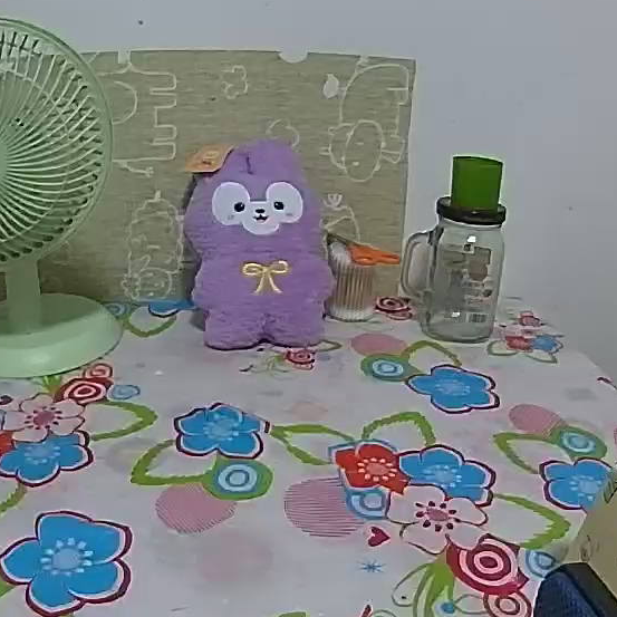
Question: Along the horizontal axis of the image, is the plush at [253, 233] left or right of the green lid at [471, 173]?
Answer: Left.

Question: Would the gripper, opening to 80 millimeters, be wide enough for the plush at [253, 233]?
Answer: No.

